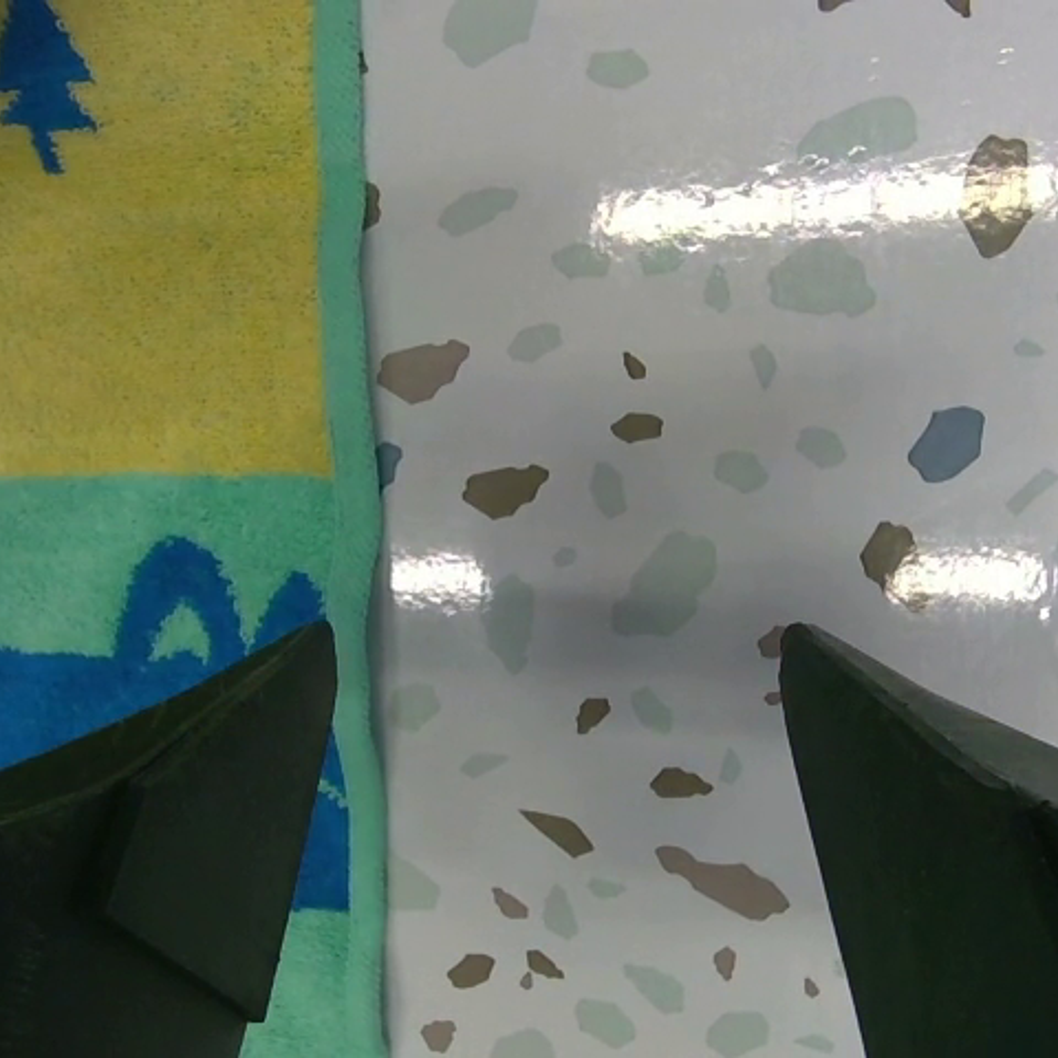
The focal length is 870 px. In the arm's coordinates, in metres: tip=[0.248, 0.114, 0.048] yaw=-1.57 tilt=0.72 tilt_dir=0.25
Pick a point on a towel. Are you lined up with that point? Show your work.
Towel: pixel (109, 446)
Spot straight below the gripper: (597, 593)
Offset right in the picture ≈ -0.114 m
Offset up in the picture ≈ 0.030 m
Picture right, in the arm's axes = (cos(yaw), sin(yaw)) = (cos(-1.57), sin(-1.57)) = (0.001, -1.000)
Picture up, in the arm's axes = (-sin(yaw), cos(yaw)) = (1.000, 0.001)
Move = offset right × picture right + offset up × picture up = -0.114 × (0.001, -1.000) + 0.030 × (1.000, 0.001) = (0.030, 0.114) m
Target = tip + move = (0.248, 0.114) + (0.030, 0.114) = (0.278, 0.228) m
Length of the move = √(0.030² + 0.114²) = 0.118 m
Lined up (within 0.02 m)? 0.118 ≥ 0.02, so no
